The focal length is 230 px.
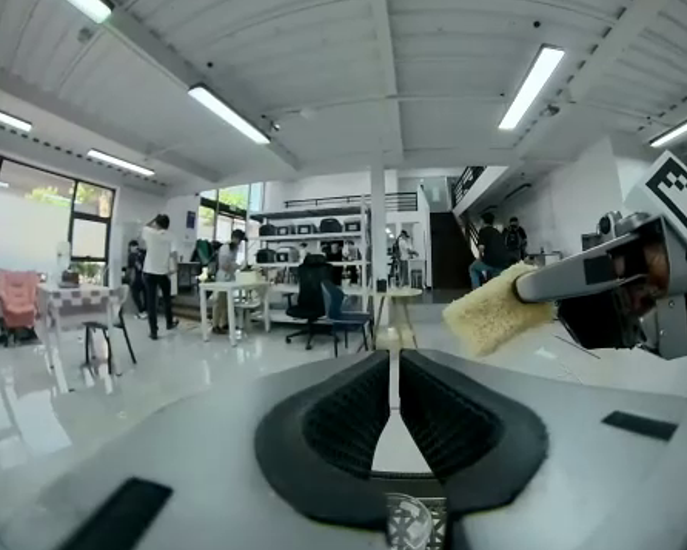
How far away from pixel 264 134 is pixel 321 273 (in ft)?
6.151

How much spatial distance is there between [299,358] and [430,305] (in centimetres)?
220.0

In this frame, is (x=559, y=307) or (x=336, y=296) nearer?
(x=559, y=307)

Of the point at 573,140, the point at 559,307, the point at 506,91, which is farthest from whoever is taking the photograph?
the point at 573,140

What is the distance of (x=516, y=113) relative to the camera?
1529 mm

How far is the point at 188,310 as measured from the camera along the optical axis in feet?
14.386

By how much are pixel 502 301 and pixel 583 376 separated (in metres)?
2.230

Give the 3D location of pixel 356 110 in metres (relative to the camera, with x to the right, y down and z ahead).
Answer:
(0.087, -2.010, 2.436)

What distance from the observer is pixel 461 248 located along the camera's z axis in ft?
14.354

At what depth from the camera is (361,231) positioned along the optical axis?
10.823 feet

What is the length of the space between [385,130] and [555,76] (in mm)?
2258

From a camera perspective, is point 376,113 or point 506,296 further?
point 376,113

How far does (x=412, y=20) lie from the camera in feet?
3.646

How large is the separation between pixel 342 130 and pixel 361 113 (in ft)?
1.617

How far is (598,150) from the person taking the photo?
1914 millimetres

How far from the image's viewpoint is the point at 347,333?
10.241 ft

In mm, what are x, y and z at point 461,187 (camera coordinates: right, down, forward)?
(2647, -1977, 4575)

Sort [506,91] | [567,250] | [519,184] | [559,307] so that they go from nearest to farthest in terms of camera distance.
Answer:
[559,307]
[506,91]
[567,250]
[519,184]

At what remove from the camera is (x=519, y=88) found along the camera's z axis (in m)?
1.218

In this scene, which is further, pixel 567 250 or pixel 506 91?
pixel 567 250

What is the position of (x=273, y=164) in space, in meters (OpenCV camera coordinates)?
(-1.342, -1.966, 3.970)

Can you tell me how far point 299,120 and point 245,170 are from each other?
1993 millimetres

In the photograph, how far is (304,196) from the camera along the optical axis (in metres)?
5.221
